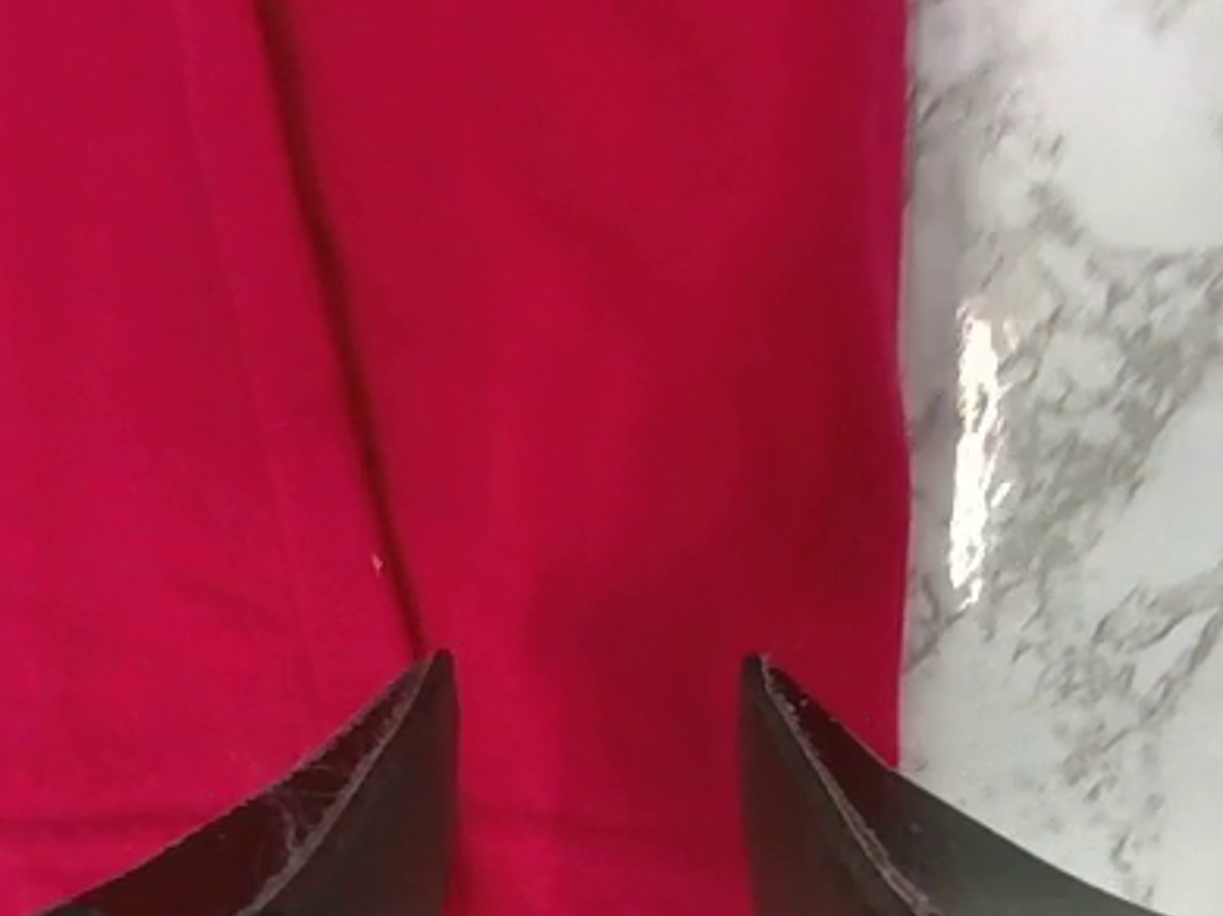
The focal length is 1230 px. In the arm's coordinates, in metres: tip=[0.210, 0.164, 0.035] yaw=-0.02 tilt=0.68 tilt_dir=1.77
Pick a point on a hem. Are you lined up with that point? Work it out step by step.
Hem: at (587, 867)
Going straight down, the gripper lands at: (623, 640)
Offset right in the image ≈ -0.005 m
Offset up in the image ≈ -0.035 m
Image right, in the arm's axes = (cos(yaw), sin(yaw)) = (cos(-0.02), sin(-0.02)) = (1.000, -0.020)
Image up, in the arm's axes = (-sin(yaw), cos(yaw)) = (0.020, 1.000)
Move = offset right × image right + offset up × image up = -0.005 × (1.000, -0.020) + (-0.035) × (0.020, 1.000) = (-0.006, -0.035) m
New position = tip + move = (0.210, 0.164) + (-0.006, -0.035) = (0.204, 0.129) m
Distance to move = √((-0.006)² + (-0.035)²) = 0.036 m
Lined up (within 0.02 m)? 0.036 ≥ 0.02, so no
